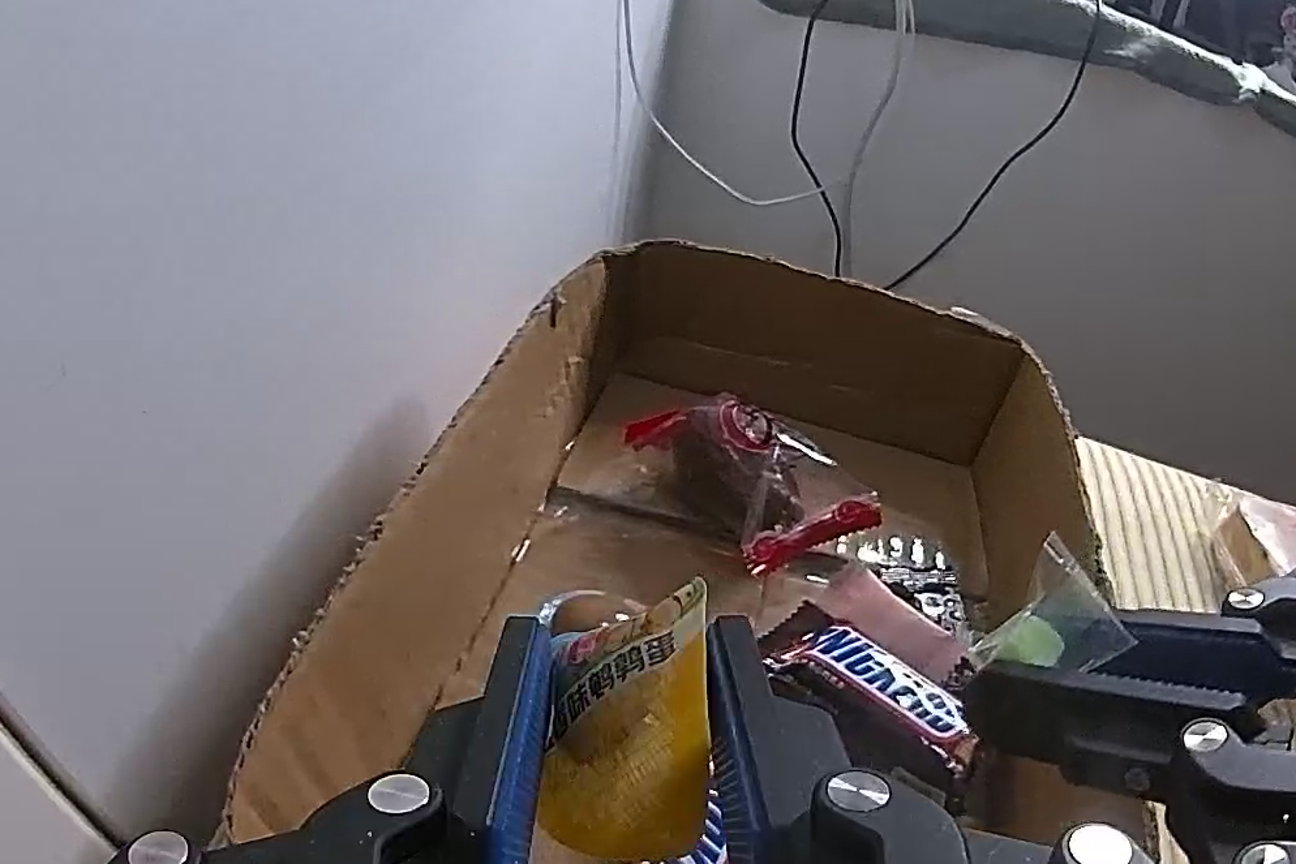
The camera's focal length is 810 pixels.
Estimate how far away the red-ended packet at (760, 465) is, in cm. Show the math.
Actual span ≈ 4.2 cm
Edges: (706, 526), (793, 429)
Apparent span = sqrt((793 - 706)^2 + (526 - 429)^2) = 130 px
Depth = focal length * actual span / apparent span = 810 * 4.2 / 130 = 26.2 cm
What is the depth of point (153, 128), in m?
0.119
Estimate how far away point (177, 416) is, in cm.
15.1
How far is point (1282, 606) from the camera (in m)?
0.108
